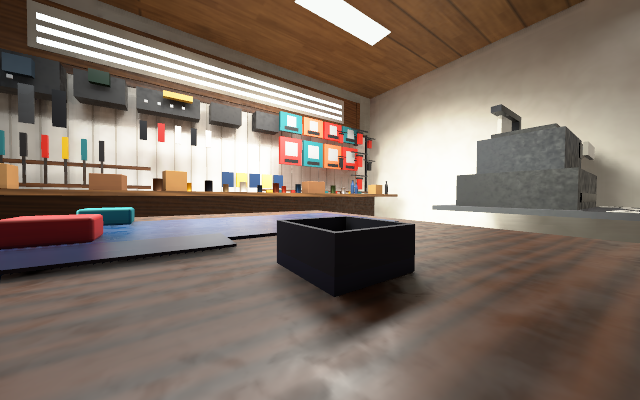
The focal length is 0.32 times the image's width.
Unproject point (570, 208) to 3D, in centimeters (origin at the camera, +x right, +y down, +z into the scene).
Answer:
(201.6, 6.8, 181.5)

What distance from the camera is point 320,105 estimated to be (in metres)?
4.647

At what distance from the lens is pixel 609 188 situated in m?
2.623

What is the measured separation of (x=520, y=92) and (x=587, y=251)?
4.069 m

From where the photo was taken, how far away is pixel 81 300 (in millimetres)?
217

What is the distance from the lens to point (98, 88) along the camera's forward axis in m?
2.563

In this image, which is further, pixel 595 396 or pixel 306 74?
pixel 306 74

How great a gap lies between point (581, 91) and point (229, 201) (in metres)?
4.759

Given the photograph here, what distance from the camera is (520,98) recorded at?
3269 mm

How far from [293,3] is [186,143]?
7.690ft

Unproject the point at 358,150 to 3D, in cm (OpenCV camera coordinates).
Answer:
(89.4, -115.0, 524.0)

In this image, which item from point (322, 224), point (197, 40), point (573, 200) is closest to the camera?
point (322, 224)

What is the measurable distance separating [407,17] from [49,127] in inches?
179.09

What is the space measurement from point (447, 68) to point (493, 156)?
2.637 metres

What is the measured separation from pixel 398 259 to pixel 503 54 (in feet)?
15.507

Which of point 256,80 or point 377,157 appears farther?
point 377,157

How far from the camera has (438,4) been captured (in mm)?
2841

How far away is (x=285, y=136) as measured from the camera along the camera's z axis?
13.681 ft

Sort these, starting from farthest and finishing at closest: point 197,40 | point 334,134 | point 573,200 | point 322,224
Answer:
point 334,134 > point 197,40 > point 573,200 > point 322,224

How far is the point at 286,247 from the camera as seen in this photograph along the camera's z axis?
315 mm

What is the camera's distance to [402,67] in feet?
13.900

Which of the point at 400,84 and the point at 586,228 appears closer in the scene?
the point at 586,228

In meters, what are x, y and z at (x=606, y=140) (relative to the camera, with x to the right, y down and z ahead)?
(3.351, -0.696, 2.639)
